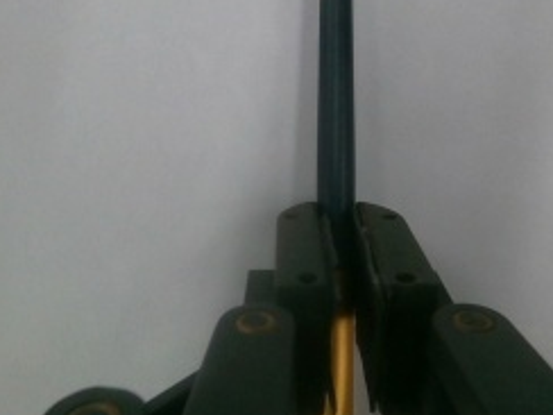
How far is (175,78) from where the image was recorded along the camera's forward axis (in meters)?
0.108

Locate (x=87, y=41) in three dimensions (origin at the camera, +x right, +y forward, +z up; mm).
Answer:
(-41, 107, 36)

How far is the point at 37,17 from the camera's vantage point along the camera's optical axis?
0.348 ft

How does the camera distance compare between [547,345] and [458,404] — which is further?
[547,345]

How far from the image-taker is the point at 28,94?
10.7 cm

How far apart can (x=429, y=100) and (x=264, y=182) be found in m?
0.042

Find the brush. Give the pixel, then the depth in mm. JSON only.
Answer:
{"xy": [336, 112], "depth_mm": 102}

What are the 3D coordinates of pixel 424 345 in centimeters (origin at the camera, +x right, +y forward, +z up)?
(2.3, 7.5, -2.1)

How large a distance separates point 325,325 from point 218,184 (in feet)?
0.154

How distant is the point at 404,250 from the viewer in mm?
80

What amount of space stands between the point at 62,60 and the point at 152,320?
6.0 cm

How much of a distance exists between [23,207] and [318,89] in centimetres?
6.9

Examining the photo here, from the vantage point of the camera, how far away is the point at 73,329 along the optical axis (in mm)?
109

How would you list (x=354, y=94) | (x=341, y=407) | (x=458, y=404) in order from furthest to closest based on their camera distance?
(x=354, y=94) → (x=341, y=407) → (x=458, y=404)

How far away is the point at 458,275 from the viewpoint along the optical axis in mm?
114

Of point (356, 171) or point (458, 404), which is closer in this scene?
point (458, 404)

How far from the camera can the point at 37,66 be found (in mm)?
107

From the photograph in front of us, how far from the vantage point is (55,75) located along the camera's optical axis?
0.351ft
